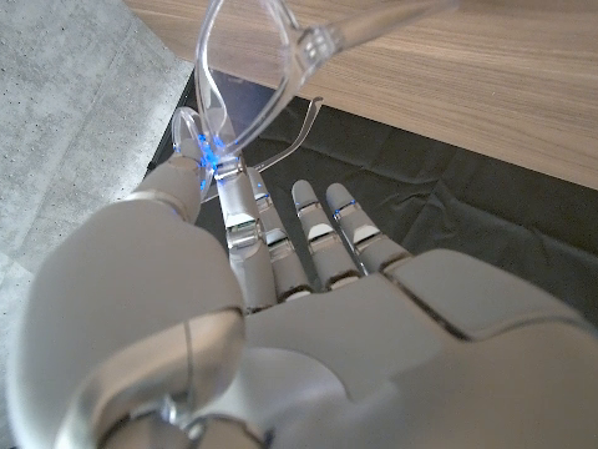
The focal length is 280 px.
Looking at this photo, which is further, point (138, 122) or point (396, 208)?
point (138, 122)

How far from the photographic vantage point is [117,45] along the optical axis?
715mm

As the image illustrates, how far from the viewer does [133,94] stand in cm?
79.3

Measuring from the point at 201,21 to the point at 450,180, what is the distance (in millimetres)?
536

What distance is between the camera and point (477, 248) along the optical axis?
41.4 cm

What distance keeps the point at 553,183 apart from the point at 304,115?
16.16 inches

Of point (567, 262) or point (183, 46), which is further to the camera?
point (183, 46)

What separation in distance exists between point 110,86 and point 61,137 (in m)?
0.190

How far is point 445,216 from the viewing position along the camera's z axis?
0.443 m

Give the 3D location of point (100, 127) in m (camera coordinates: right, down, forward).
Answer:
(-0.594, -0.265, 0.757)

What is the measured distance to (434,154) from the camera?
47.2 cm

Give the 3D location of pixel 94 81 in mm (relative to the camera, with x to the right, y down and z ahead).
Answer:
(-569, -364, 704)

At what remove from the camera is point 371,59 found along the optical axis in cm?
38.7

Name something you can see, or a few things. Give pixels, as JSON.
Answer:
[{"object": "glasses", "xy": [239, 75]}]

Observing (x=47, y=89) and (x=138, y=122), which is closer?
(x=47, y=89)

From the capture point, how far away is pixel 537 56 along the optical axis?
0.904 feet

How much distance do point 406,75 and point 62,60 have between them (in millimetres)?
806

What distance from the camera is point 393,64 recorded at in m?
0.375
